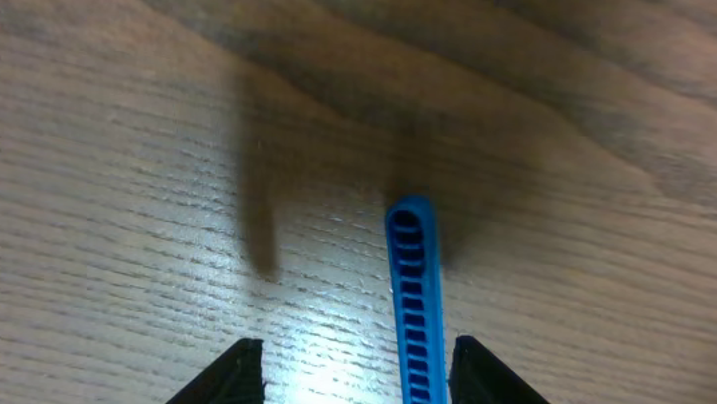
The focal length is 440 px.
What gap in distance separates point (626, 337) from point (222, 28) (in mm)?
137

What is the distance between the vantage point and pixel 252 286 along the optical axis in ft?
0.377

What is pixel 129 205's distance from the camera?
10.7cm

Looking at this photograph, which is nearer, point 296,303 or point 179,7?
point 179,7

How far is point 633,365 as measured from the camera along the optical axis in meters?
0.129

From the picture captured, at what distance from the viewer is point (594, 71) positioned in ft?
0.347

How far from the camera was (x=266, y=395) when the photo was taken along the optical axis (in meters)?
0.124

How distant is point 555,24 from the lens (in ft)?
0.336

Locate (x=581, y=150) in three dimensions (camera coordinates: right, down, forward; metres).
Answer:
(0.056, -0.013, 0.111)

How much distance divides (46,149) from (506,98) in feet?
0.368

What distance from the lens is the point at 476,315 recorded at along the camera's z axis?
12.1cm

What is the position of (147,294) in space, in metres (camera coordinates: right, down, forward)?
(-0.056, 0.025, 0.114)

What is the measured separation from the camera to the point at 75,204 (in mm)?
106

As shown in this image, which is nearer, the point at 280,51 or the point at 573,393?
the point at 280,51

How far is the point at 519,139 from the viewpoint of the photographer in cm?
10.9

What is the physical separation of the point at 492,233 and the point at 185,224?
0.080m

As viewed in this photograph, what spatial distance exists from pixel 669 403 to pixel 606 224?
0.065m

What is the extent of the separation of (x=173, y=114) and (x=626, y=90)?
0.361 feet

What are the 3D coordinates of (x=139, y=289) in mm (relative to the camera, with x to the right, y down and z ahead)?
(-58, 23, 113)

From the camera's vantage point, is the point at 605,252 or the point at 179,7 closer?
the point at 179,7

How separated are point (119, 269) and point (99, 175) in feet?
0.083
